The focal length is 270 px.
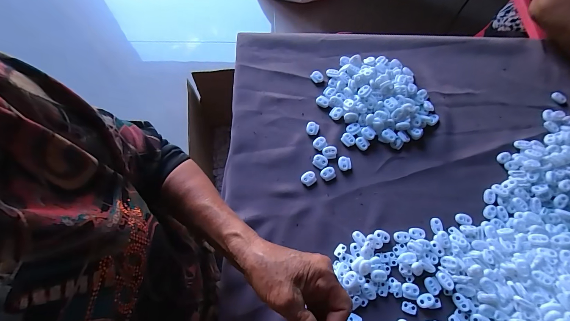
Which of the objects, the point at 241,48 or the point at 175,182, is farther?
the point at 241,48

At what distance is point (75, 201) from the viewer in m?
0.20

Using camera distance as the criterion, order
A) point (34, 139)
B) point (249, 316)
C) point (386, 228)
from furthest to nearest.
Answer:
1. point (386, 228)
2. point (249, 316)
3. point (34, 139)

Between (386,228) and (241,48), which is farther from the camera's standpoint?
(241,48)

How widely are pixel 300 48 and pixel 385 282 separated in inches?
15.69

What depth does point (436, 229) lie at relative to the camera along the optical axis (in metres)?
0.39

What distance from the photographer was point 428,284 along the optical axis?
0.36 m

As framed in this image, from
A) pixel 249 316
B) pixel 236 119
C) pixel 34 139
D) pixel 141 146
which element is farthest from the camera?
pixel 236 119

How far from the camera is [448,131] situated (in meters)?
0.44

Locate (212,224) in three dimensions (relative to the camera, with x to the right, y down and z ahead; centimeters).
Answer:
(-7.7, 6.8, 28.8)

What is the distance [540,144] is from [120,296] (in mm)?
591

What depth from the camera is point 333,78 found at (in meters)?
0.46

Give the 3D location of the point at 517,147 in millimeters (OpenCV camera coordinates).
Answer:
(367, -20, 432)

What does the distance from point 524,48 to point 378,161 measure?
374 millimetres

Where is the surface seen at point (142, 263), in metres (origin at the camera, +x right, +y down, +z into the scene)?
(-0.118, 0.085, 0.225)

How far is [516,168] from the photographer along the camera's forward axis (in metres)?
0.42

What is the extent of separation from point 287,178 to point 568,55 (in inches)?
22.26

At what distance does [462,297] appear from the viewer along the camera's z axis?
0.36 metres

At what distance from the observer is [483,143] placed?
1.437 feet

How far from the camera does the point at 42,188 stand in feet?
0.60

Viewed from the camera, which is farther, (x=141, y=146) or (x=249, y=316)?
(x=249, y=316)

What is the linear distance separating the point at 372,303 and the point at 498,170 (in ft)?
0.92

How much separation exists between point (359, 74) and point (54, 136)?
404mm
